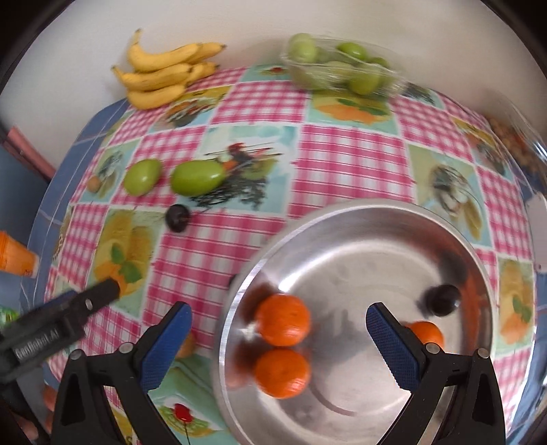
- What's the z-distance of the dark plum near column 178, row 218 from the camera, in centimetres? Leave out the unit.
= 17.7
- The table near column 352, row 161 — depth, in centimetres? Leave out the unit.
= 19.4
- What's the distance from my viewpoint to the steel bowl near column 342, row 240, in centimetres? Leave out the unit.
= 15.8
